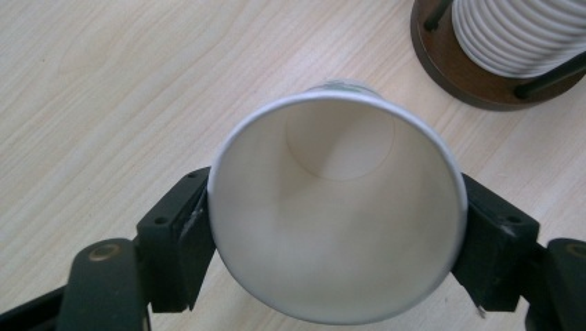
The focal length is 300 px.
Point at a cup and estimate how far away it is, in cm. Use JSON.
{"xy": [339, 203], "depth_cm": 11.9}
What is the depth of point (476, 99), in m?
0.173
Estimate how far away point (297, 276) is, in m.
0.090
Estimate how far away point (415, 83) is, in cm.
18.2
